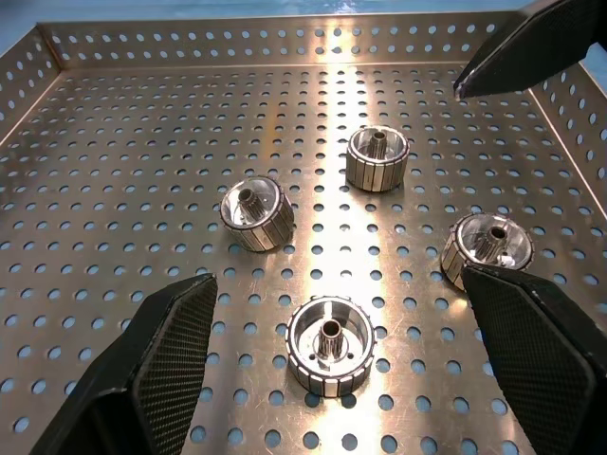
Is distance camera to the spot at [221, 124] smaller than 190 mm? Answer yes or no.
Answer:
No.
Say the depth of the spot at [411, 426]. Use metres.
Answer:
0.147 m.
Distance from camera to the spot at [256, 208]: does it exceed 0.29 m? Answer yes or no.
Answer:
No.
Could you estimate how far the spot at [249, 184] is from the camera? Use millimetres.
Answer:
205 mm.
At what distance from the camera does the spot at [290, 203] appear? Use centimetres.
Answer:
22.4 cm.
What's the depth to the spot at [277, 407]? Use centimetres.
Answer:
15.4 cm.
